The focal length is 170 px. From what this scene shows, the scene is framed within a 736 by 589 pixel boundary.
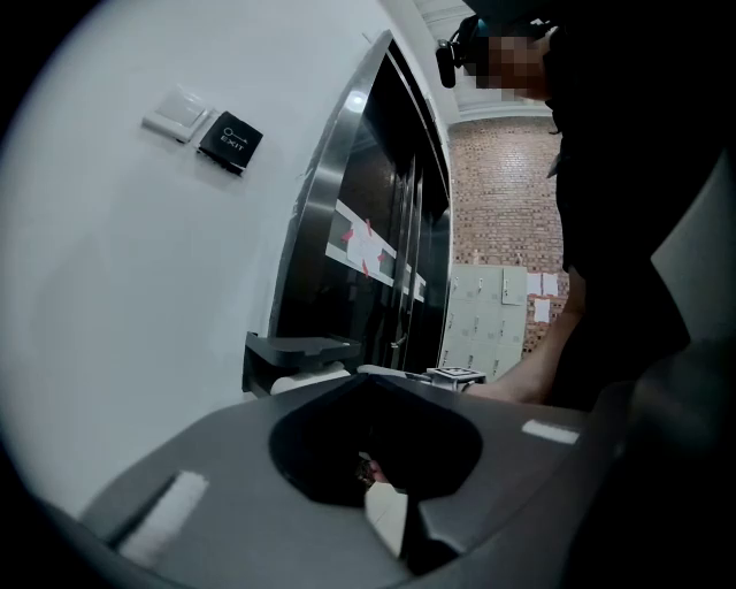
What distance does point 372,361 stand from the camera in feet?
2.42

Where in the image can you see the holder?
(284,349)

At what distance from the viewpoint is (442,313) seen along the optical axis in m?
1.55

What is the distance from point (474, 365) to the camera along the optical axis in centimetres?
159.9
